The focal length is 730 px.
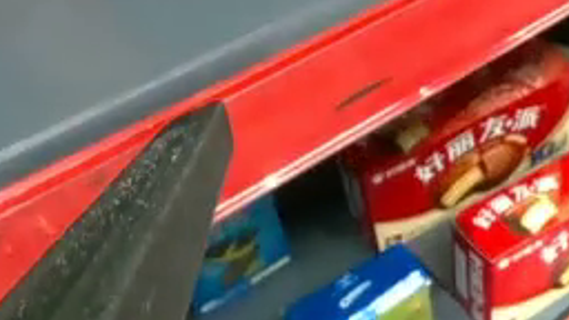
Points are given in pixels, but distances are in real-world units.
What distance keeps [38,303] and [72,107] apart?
0.505 ft

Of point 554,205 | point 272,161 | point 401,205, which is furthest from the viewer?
point 401,205

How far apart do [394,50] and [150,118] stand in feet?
0.286

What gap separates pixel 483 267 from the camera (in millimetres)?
536

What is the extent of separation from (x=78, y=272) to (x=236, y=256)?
549 mm

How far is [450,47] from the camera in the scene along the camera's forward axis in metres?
0.274

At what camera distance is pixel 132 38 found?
26.1 centimetres

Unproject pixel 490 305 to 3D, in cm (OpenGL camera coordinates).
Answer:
(16.0, -11.4, -55.8)

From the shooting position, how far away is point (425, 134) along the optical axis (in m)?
0.612

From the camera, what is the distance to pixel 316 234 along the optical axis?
2.256 feet

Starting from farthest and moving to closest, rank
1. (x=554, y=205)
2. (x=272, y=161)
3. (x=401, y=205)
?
(x=401, y=205) > (x=554, y=205) > (x=272, y=161)

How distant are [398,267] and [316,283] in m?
0.168

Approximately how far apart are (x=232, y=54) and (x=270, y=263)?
43.8 centimetres

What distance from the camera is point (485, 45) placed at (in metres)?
0.281

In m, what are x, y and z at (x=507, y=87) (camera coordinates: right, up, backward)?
(0.199, 0.065, -0.635)

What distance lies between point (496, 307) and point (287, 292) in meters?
0.187

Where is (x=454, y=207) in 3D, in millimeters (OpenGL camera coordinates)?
(161, -45, -681)

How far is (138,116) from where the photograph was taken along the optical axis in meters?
0.238

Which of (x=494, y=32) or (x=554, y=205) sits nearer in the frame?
(x=494, y=32)

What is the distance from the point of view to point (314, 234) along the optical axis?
0.688 meters

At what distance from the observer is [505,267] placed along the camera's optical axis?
0.530m

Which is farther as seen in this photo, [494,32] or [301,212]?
[301,212]

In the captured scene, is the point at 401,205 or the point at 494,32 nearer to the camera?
the point at 494,32
